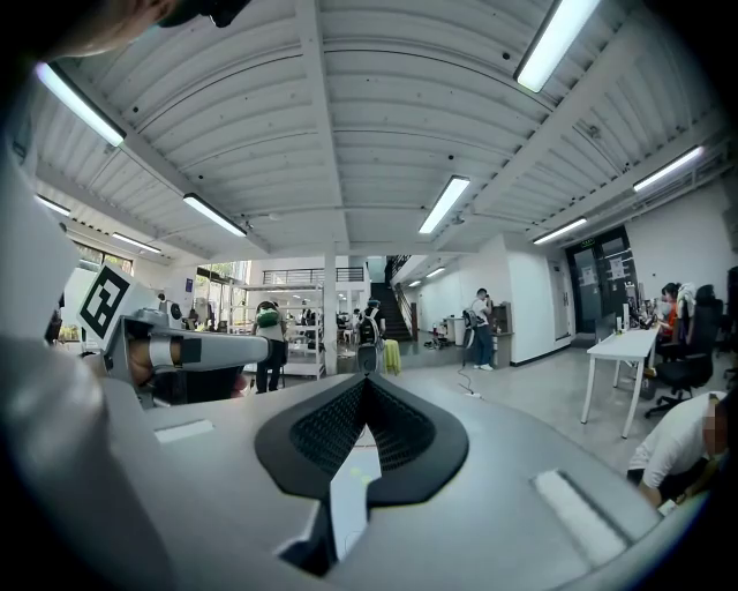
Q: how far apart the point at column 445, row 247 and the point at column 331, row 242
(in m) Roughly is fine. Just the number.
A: 2.7
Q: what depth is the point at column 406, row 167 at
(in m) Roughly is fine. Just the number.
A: 1.7
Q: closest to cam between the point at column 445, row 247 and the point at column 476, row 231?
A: point at column 476, row 231
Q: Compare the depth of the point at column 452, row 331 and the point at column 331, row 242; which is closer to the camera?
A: point at column 331, row 242
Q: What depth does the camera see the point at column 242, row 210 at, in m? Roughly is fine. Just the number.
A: 2.3
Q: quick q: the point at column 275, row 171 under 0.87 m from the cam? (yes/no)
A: No.
